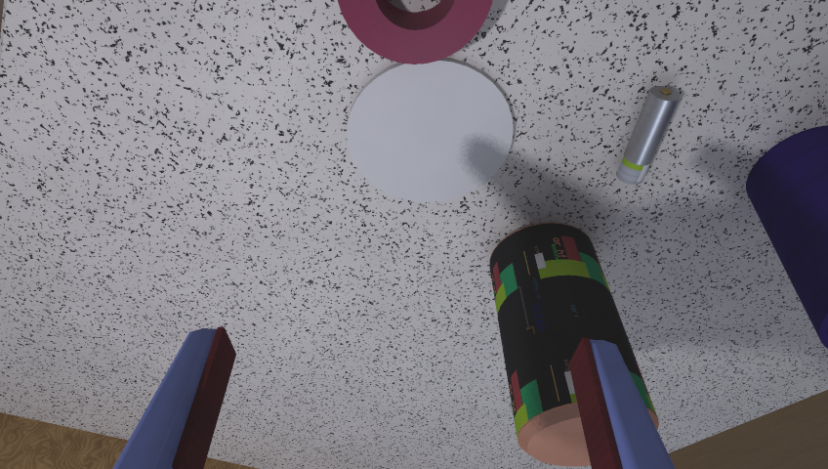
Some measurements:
Figure out whether the battery @ x=647, y=134 lies left or right of the hand.
Right

What is the projected distance from the fingertips to the coaster @ x=430, y=130 along the approach direction?
5.9 inches

In this picture, the can @ x=548, y=330 is left of the gripper or right?
Right

Please say if pixel x=72, y=3 is on the left or right of the tool.
Left

For the next grasp on pixel x=99, y=231, shift left or shift right?
Left

Please say distance from gripper finger tip until pixel x=709, y=94.
8.5 inches

Compute the lateral displacement of the coaster @ x=430, y=130 from the center of the fingertips.
0.3 inches to the right

